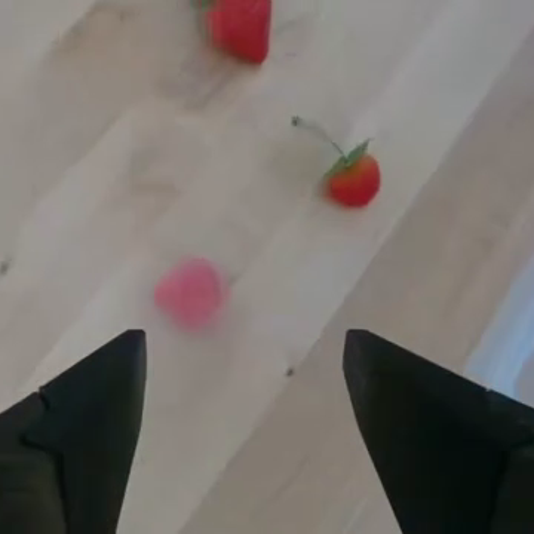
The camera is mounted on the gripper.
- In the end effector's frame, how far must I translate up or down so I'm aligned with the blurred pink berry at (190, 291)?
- down by 0.9 inches
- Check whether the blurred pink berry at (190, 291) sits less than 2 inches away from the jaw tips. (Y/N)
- N
